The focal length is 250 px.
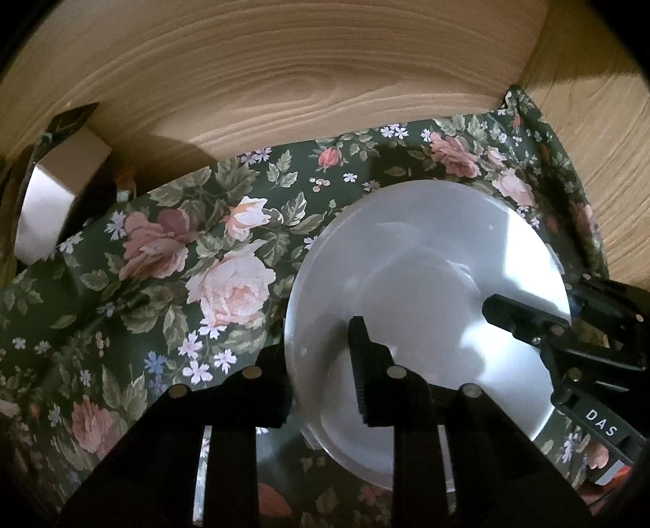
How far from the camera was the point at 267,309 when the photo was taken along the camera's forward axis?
135 millimetres

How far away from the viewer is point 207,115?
0.463 ft

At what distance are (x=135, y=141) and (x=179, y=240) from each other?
8.7 cm

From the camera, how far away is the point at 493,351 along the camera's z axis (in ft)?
0.393

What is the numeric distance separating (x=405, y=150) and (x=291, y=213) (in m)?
0.125

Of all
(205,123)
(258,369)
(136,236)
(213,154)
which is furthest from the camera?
(213,154)

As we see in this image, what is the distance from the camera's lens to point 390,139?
0.208 metres

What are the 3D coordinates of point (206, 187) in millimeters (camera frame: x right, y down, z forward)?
(-74, -47, 140)

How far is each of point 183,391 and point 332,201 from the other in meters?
0.153

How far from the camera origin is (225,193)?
156 mm

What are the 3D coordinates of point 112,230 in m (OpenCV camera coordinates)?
(-0.112, -0.017, 0.096)

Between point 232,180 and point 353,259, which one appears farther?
point 232,180

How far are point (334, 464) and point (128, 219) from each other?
0.563 ft

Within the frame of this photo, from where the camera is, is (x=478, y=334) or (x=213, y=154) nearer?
(x=478, y=334)

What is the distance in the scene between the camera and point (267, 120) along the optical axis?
16.8 centimetres

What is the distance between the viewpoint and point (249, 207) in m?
0.174

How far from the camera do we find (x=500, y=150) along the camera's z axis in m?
0.227
